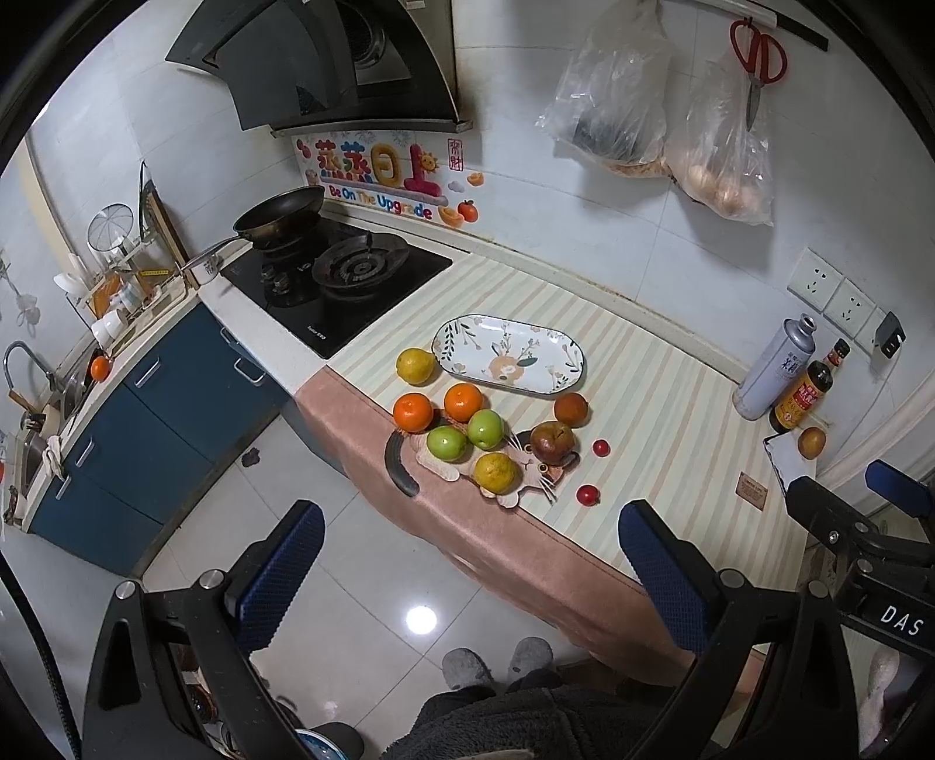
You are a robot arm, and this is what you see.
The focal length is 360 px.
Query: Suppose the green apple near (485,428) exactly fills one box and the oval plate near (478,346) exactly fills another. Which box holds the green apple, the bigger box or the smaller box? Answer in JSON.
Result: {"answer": "the smaller box"}
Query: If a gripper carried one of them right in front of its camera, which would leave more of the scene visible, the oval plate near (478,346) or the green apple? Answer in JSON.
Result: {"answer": "the green apple"}
